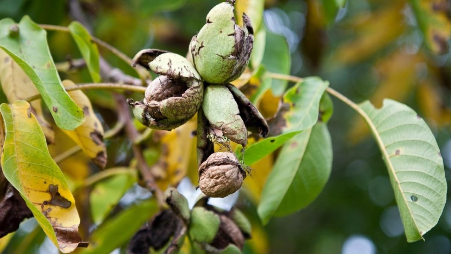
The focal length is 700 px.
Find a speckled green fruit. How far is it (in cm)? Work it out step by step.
Location: (224, 113)
Edge pixels: (208, 86), (244, 146)
Span in pixels = √((244 − 208)² + (146 − 86)²) = 70 px
True span ≈ 5.0 cm
Depth = focal length × true span ÷ span in pixels = 700 × 5.0 ÷ 70 = 50.0 cm
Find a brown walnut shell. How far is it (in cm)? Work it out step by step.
Location: (220, 175)
Edge pixels: (202, 192), (238, 159)
Span in pixels = √((238 − 202)² + (192 − 159)²) = 49 px
True span ≈ 3.3 cm
Depth = focal length × true span ÷ span in pixels = 700 × 3.3 ÷ 49 = 47.1 cm
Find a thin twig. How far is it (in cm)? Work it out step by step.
Location: (98, 87)
Edge pixels: (25, 100), (144, 87)
Span in pixels = √((144 − 25)² + (100 − 87)²) = 120 px
True span ≈ 9.9 cm
Depth = focal length × true span ÷ span in pixels = 700 × 9.9 ÷ 120 = 57.8 cm
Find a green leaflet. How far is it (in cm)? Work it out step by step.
Location: (409, 164)
Edge pixels: (388, 99), (431, 228)
Span in pixels = √((431 − 388)² + (228 − 99)²) = 136 px
True span ≈ 11.1 cm
Depth = focal length × true span ÷ span in pixels = 700 × 11.1 ÷ 136 = 57.1 cm
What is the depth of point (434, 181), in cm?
55.9
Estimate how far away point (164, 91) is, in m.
0.508
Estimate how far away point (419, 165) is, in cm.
57.2
